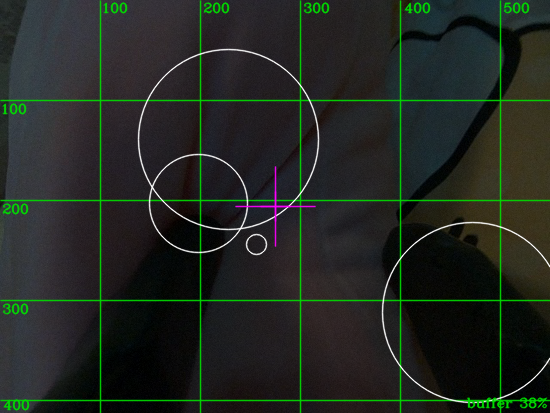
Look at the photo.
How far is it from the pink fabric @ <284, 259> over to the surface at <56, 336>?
5.8 cm
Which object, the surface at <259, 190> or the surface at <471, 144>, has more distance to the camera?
the surface at <471, 144>
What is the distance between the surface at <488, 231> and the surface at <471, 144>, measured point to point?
3.1 cm
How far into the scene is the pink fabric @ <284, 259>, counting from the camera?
10.3 cm
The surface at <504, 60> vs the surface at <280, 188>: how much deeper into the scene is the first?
2.3 cm
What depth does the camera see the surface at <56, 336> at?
7.2 cm
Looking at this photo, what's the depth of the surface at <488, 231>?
11.9 cm
